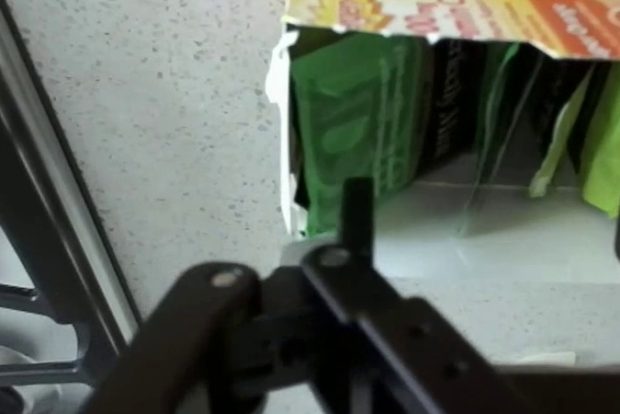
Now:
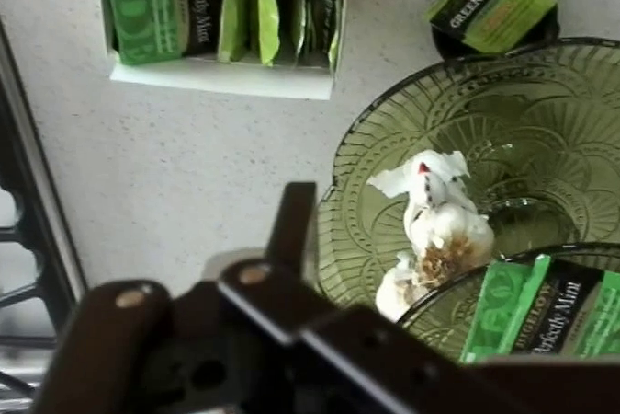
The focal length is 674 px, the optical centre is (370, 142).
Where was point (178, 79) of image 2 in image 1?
[430, 259]
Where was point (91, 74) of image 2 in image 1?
[187, 145]
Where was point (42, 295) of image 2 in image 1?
out of view
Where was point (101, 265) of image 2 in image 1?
hidden
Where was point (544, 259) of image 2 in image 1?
out of view
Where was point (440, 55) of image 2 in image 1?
out of view
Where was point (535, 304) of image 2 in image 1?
out of view
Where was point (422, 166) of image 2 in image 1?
out of view
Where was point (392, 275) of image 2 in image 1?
out of view
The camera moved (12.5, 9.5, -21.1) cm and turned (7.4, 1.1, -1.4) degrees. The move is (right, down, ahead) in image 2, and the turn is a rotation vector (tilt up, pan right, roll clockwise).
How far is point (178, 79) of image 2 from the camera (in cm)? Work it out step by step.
In image 1: (430, 259)
Lens distortion: small
With the camera's turn undone = (430, 259) rotated by (-7.4, -1.1, 1.4) degrees = (415, 352)
Parallax in y = 352 - 79 = 273 px
Pixels from centre = 352 - 142 = 210 px
Depth = (focal length * move down - pixels from centre * move ahead) / parallax = (674 * 9.5 - 210 * (-21.1)) / 273 = (6403 - (-4431)) / 273 = 10834 / 273 = 39.7 cm
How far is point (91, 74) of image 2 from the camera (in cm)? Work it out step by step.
In image 1: (187, 145)
Lens distortion: small
With the camera's turn undone = (187, 145) rotated by (-7.4, -1.1, 1.4) degrees = (170, 228)
Parallax in y = 228 - 74 = 154 px
Pixels from centre = 228 - 142 = 86 px
Depth = (focal length * move down - pixels from centre * move ahead) / parallax = (674 * 9.5 - 86 * (-21.1)) / 154 = (6403 - (-1814.6)) / 154 = 8217.6 / 154 = 53.4 cm
